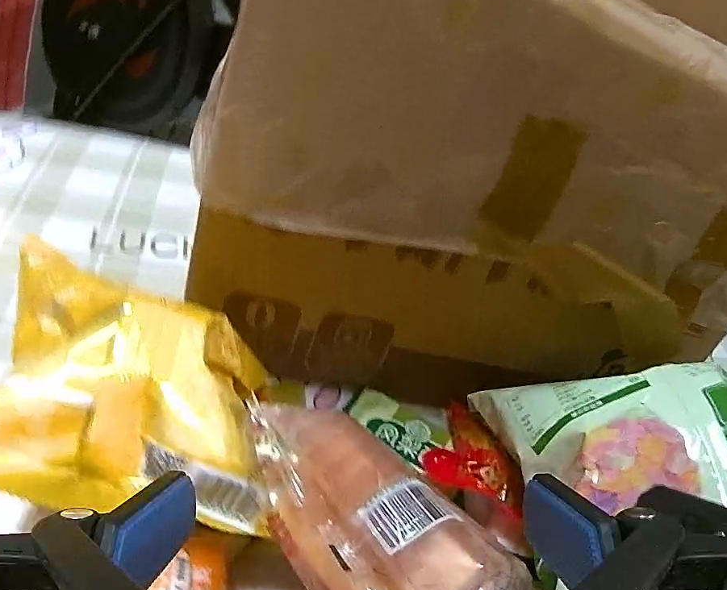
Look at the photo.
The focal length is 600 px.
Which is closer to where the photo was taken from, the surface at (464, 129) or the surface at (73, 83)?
The surface at (464, 129)
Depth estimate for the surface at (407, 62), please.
19 cm
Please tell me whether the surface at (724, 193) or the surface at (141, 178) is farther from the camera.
The surface at (141, 178)
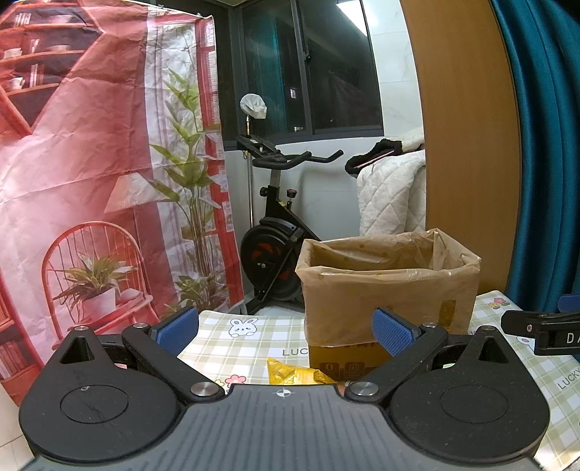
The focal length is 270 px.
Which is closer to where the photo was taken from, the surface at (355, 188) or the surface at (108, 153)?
The surface at (108, 153)
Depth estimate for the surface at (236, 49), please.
171 cm
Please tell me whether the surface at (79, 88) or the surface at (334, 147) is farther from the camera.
The surface at (334, 147)
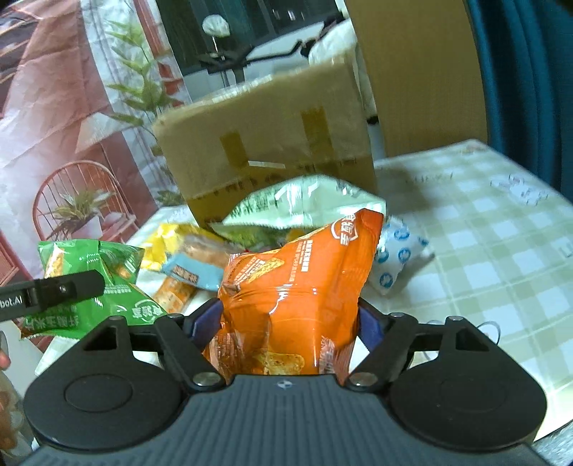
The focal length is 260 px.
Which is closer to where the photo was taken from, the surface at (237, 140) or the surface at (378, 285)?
The surface at (378, 285)
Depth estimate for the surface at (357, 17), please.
50 cm
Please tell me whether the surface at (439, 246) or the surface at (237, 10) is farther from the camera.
The surface at (237, 10)
